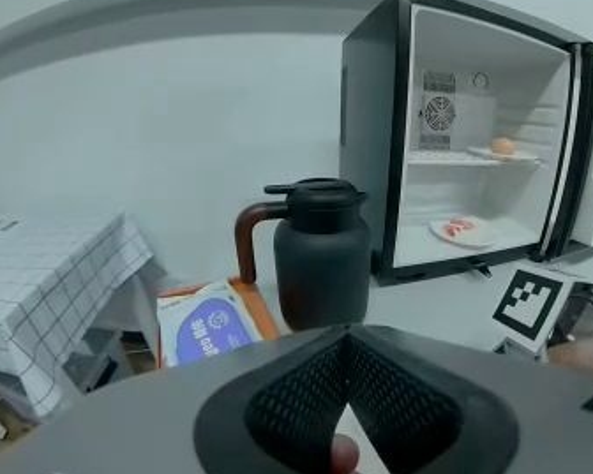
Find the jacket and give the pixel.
no jacket visible

